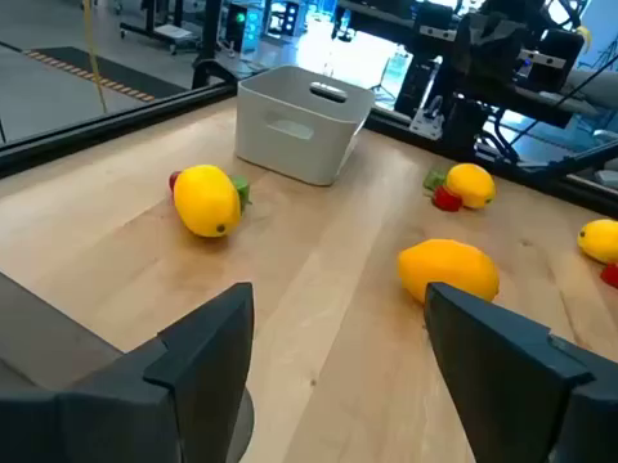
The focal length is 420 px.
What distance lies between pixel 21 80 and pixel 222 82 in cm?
283.2

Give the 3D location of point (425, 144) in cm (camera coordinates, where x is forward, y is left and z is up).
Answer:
(70.2, -19.5, 14.5)

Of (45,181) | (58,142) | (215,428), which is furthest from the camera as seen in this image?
(58,142)

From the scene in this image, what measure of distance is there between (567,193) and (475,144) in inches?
6.37

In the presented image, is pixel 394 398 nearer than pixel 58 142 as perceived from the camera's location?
Yes

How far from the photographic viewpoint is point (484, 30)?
48.5 centimetres

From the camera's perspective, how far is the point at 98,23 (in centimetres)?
428.7

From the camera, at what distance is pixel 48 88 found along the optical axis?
2730 mm

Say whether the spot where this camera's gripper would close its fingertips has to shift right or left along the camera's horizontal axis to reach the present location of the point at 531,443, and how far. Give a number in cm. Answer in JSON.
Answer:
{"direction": "right", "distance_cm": 2.7}

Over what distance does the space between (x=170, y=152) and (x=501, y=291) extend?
0.37 meters

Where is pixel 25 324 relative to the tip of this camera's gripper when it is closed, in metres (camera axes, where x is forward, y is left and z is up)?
(0.082, 0.141, -0.023)

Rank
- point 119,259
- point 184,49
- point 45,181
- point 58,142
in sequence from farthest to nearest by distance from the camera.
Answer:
point 184,49 → point 58,142 → point 45,181 → point 119,259

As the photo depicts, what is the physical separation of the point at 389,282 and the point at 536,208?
36.3 cm

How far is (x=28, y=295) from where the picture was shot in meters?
0.18

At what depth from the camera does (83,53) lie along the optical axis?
3.45 meters

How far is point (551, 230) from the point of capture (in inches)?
21.49

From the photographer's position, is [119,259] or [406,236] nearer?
[119,259]

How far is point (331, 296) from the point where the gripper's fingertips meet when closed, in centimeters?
21.4

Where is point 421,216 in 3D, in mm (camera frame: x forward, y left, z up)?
(480, -129, 17)

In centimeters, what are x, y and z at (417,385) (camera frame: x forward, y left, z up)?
(27.0, -7.0, -10.0)

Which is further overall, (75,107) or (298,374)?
(75,107)

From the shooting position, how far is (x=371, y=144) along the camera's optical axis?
2.145ft

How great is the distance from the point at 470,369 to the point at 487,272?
0.26m

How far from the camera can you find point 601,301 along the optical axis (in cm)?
42.3

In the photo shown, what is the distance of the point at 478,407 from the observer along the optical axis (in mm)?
82

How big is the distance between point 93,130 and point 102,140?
0.63 inches

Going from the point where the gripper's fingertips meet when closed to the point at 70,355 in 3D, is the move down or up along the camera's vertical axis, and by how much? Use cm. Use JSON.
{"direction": "down", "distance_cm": 3.6}
